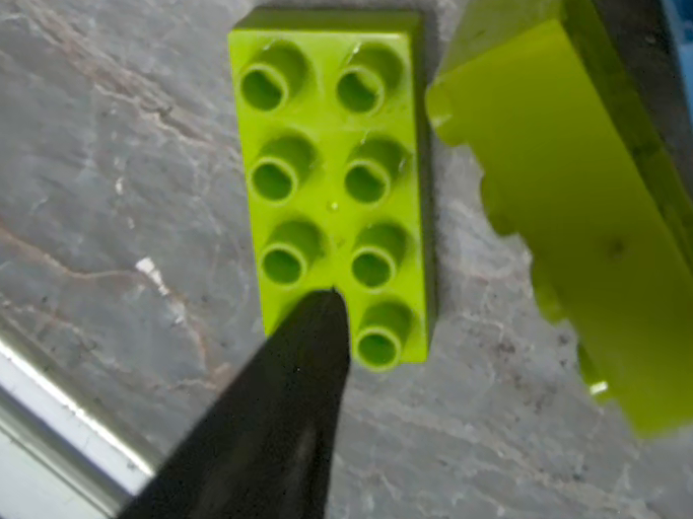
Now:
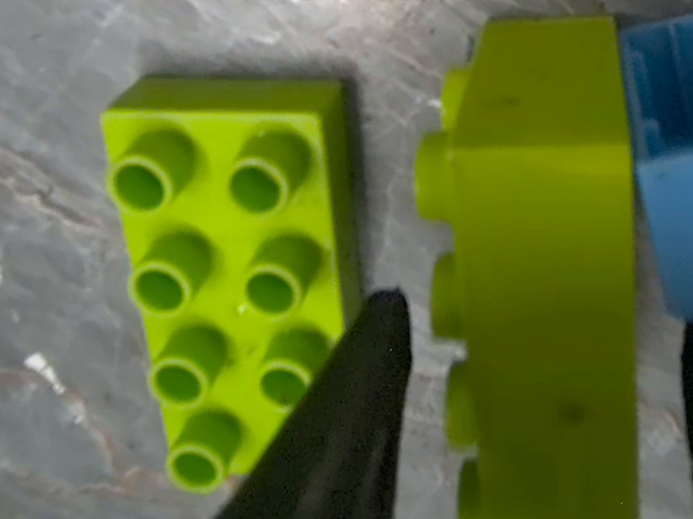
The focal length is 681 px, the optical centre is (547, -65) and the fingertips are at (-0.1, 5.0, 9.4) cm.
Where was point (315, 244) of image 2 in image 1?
[400, 147]
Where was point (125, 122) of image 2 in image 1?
[247, 39]
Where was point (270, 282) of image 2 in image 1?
[364, 175]
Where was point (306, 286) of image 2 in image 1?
[394, 180]
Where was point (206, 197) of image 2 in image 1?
[313, 102]
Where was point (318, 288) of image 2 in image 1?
[403, 183]
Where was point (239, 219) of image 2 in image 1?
[340, 122]
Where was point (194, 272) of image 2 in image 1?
[300, 167]
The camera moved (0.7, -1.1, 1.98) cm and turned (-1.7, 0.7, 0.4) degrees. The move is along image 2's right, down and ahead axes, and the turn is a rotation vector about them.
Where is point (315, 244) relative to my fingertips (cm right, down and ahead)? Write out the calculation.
Match in image 1: (400, 147)
Lens distortion: small
Corrected for the turn = (400, 147) rotated by (1.7, -0.7, -0.4) degrees = (394, 127)
Parallax in y = 127 − 244 = -117 px
Pixels from centre = 127 − (-65) = 192 px
Depth = (focal length × move down − pixels from centre × move ahead) / parallax = (681 × (-1.1) − 192 × 1.98) / (-117) = (-749.1 − 380.16) / (-117) = -1129.26 / (-117) = 9.7 cm
Right of the camera ≈ -3.3 cm
Down from the camera ≈ 4.1 cm
Offset = (right, down, depth) − fingertips = (-3.3, 4.1, 9.7) − (-0.1, 5.0, 9.4) = (-3.2, -0.9, 0.3) cm
Between the fingers? maybe
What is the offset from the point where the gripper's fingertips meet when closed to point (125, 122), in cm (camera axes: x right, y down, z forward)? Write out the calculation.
Match in image 1: (247, 39)
Lens distortion: small
Corrected for the turn = (247, 39) rotated by (1.7, -0.7, -0.4) degrees = (239, 21)
Parallax in x = 239 − 125 = 114 px
Pixels from centre = 239 − 547 = -308 px
Depth = (focal length × move right − pixels from centre × move ahead) / parallax = (681 × 0.7 − (-308) × 1.98) / 114 = (476.7 − (-609.84)) / 114 = 1086.54 / 114 = 9.5 cm
Right of the camera ≈ -5.9 cm
Down from the camera ≈ 2.4 cm
Offset = (right, down, depth) − fingertips = (-5.9, 2.4, 9.5) − (-0.1, 5.0, 9.4) = (-5.8, -2.6, 0.1) cm
Between the fingers? no
